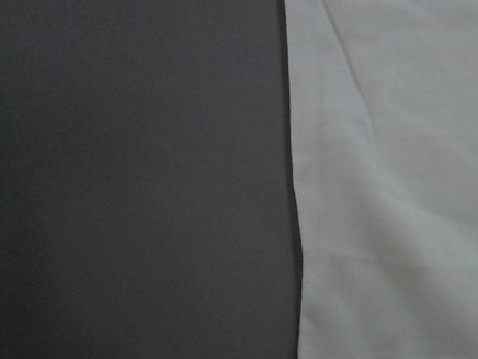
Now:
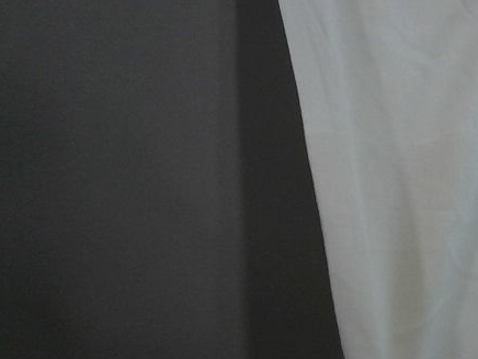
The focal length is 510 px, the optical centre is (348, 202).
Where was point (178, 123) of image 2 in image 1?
[197, 109]
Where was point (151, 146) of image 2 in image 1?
[160, 142]
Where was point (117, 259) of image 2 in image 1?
[111, 304]
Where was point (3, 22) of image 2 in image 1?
out of view
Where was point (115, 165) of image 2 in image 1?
[109, 169]
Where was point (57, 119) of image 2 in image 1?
[28, 104]
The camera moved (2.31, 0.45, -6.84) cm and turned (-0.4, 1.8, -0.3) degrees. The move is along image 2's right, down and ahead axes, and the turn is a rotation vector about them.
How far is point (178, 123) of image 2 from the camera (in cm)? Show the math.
Same point in image 1: (197, 109)
Lens distortion: small
Corrected for the turn = (197, 109) rotated by (0.4, -1.8, 0.3) degrees = (180, 104)
Disparity in y = 104 − 123 = -19 px
Pixels from centre = 104 − 202 = -98 px
Depth = (focal length × move down − pixels from centre × move ahead) ÷ disparity = (510 × 0.45 − (-98) × (-6.84)) ÷ (-19) = (229.5 − 670.32) ÷ (-19) = -440.82 ÷ (-19) = 23.2 cm
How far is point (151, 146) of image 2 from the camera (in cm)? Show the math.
Same point in image 1: (160, 142)
Lens distortion: small
Corrected for the turn = (160, 142) rotated by (0.4, -1.8, 0.3) degrees = (142, 137)
Disparity in x = 142 − 151 = -9 px, too small to triangulate
Depth by eye ≈ 22.7 cm
